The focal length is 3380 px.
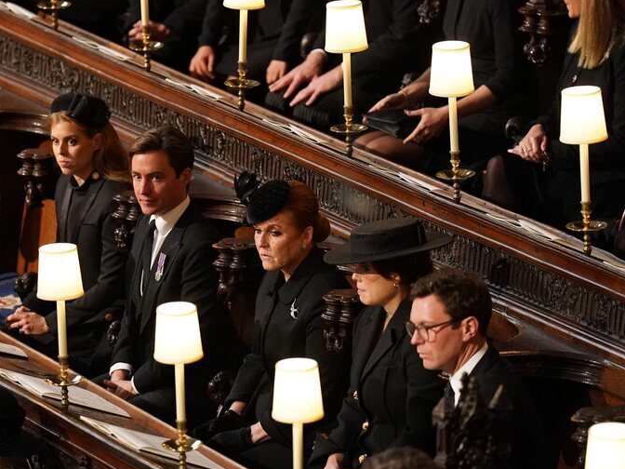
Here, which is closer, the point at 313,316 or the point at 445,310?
the point at 445,310

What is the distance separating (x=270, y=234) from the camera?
1069cm

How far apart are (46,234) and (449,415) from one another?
7458mm

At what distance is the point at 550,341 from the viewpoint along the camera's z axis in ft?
34.1

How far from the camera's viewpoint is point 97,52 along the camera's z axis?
1397 cm

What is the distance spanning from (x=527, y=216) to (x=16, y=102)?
3887 millimetres

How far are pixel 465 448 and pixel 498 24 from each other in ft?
18.3

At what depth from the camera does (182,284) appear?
11716 millimetres

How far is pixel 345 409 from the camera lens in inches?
399

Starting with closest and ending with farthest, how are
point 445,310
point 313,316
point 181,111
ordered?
1. point 445,310
2. point 313,316
3. point 181,111

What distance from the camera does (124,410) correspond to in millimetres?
10394

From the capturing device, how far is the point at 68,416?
1008 cm

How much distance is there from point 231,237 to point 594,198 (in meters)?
1.31

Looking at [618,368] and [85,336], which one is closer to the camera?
[618,368]

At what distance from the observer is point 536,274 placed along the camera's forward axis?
1054 centimetres

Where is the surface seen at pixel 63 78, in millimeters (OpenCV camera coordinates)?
(-1056, -661, 14339)

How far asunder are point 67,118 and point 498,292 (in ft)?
8.07

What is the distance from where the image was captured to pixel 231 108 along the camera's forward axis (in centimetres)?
1284

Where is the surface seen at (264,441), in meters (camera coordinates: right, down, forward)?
(-0.15, 0.66, 10.76)

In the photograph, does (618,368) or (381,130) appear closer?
(618,368)

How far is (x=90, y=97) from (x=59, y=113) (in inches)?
5.2

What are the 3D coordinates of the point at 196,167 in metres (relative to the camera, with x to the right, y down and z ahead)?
(-0.45, -0.26, 13.14)

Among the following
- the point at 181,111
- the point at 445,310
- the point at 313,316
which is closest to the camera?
the point at 445,310
